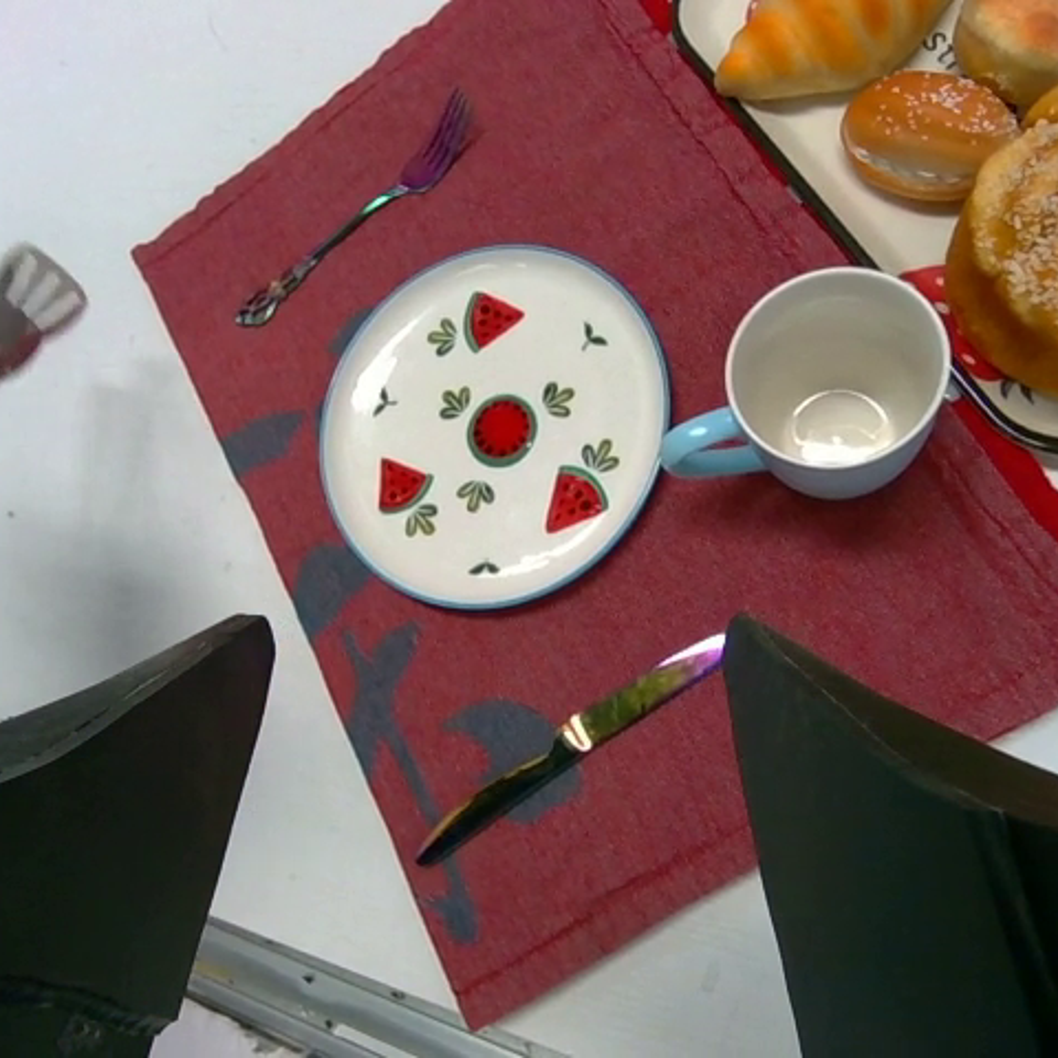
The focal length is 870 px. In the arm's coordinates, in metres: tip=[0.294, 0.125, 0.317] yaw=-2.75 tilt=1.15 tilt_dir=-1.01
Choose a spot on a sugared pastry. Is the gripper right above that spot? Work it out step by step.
Sugared pastry: pixel (920, 131)
Going straight down, the gripper lands at: (730, 707)
Gap right in the picture ≈ 0.106 m
Gap up in the picture ≈ 0.264 m
Picture right, in the arm's axes = (cos(yaw), sin(yaw)) = (cos(-2.75), sin(-2.75)) = (-0.924, -0.382)
Picture up, in the arm's axes = (-sin(yaw), cos(yaw)) = (0.382, -0.924)
Move = gap right * picture right + gap up * picture up = 0.106 * (-0.924, -0.382) + 0.264 * (0.382, -0.924) = (0.003, -0.284) m
Goal = tip + move = (0.294, 0.125) + (0.003, -0.284) = (0.297, -0.159) m
Length of the move = sqrt(0.003^2 + (-0.284)^2) = 0.284 m
Lined up (within 0.02 m)? 0.284 >= 0.02, so no
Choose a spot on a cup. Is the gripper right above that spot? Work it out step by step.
Cup: pixel (836, 362)
Going straight down, the gripper lands at: (730, 707)
Gap right in the picture ≈ 0.060 m
Gap up in the picture ≈ 0.151 m
Picture right, in the arm's axes = (cos(yaw), sin(yaw)) = (cos(-2.75), sin(-2.75)) = (-0.924, -0.382)
Picture up, in the arm's axes = (-sin(yaw), cos(yaw)) = (0.382, -0.924)
Move = gap right * picture right + gap up * picture up = 0.060 * (-0.924, -0.382) + 0.151 * (0.382, -0.924) = (0.002, -0.162) m
Goal = tip + move = (0.294, 0.125) + (0.002, -0.162) = (0.296, -0.037) m
Length of the move = sqrt(0.002^2 + (-0.162)^2) = 0.162 m
Lined up (within 0.02 m)? 0.162 >= 0.02, so no
